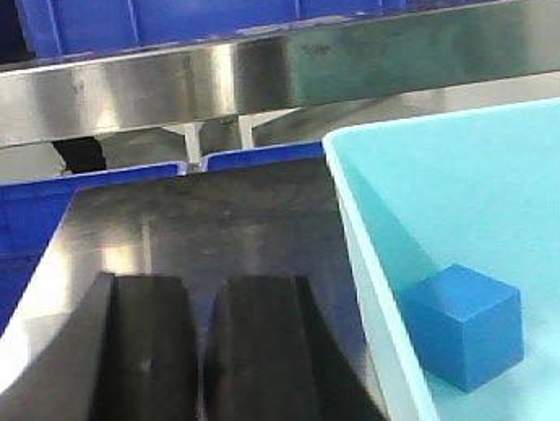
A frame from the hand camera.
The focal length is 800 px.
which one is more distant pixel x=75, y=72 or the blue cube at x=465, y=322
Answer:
pixel x=75, y=72
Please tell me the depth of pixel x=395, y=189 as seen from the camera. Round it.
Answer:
about 38 centimetres
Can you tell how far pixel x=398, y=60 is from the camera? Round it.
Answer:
about 60 centimetres
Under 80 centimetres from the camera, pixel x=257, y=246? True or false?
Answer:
true
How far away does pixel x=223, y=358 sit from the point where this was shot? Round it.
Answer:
about 10 centimetres
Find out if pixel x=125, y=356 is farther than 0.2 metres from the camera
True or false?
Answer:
false
